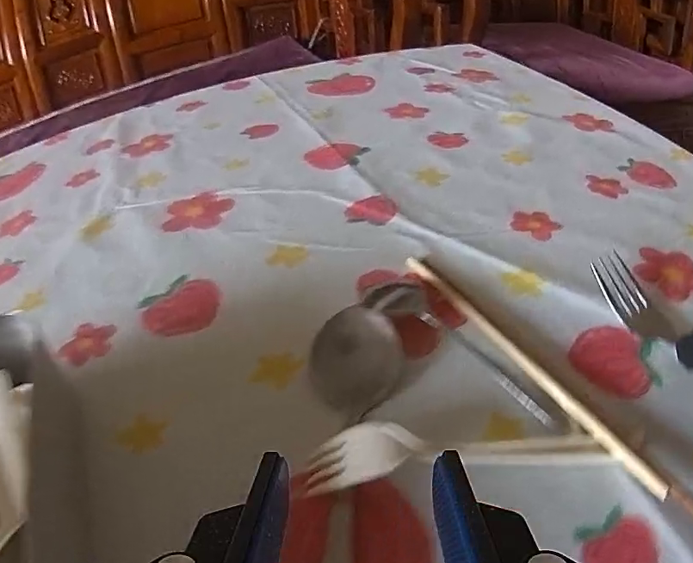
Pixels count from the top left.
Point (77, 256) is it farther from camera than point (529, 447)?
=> yes
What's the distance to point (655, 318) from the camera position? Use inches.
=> 10.4
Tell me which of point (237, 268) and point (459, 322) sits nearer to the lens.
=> point (459, 322)
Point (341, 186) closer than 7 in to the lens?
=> no
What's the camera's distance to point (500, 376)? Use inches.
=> 9.6
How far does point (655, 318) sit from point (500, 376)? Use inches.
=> 4.2
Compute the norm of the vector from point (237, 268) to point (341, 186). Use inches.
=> 4.4
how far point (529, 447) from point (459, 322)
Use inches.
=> 3.2
